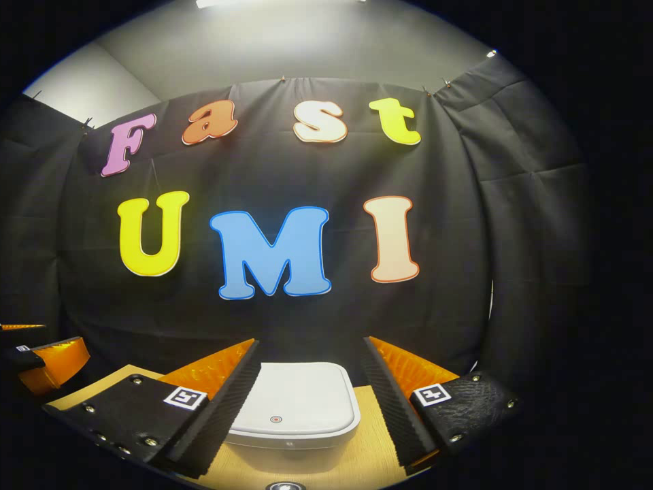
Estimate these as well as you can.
Of the spot at (431, 344) and the spot at (194, 322), the one sitting further away is the spot at (431, 344).
Of the spot at (481, 250) and the spot at (141, 310), the one sitting further away is the spot at (481, 250).
Of the spot at (379, 139) and the spot at (197, 288), the one sitting further away is the spot at (379, 139).
The actual distance between the spot at (141, 310) and the spot at (197, 288) is close to 27.0cm.
From the viewpoint of this photo, the spot at (177, 118) is 52.8cm away.
The vector from the spot at (194, 322) to the spot at (481, 250) has a length of 100.7cm.
